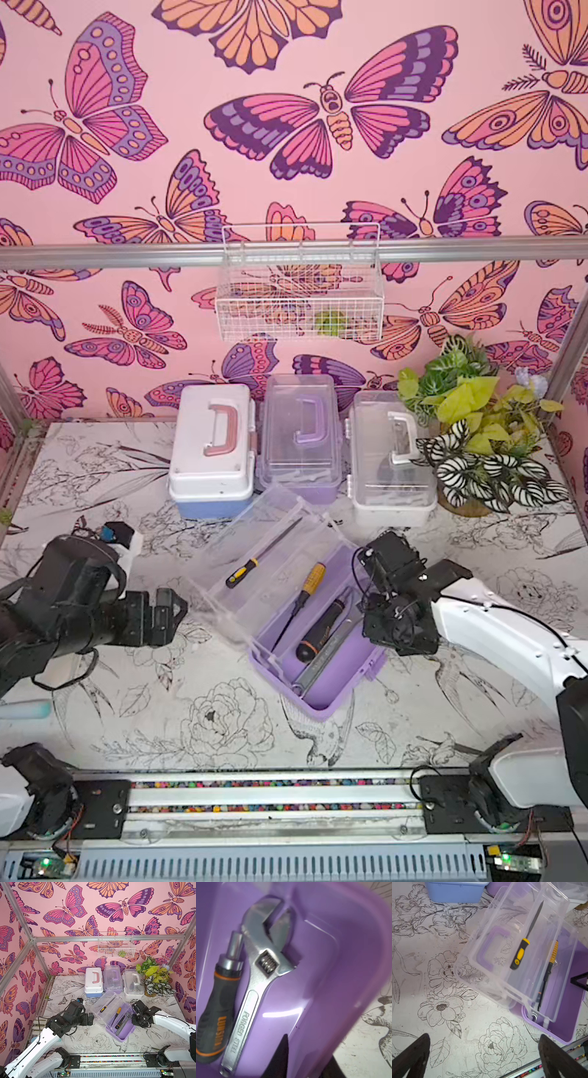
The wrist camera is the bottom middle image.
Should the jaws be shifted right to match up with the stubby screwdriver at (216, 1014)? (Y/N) N
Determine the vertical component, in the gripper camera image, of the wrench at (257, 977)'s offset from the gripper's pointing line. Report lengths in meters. Just 0.040 metres up.
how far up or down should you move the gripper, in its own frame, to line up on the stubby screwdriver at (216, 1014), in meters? 0.006 metres up relative to the gripper axis.
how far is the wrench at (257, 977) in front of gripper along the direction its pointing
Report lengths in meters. Looks like 0.035 metres.
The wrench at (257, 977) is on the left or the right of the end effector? Going by the photo, left.
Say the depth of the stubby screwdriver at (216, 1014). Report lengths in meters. The stubby screwdriver at (216, 1014) sits about 0.113 metres away.
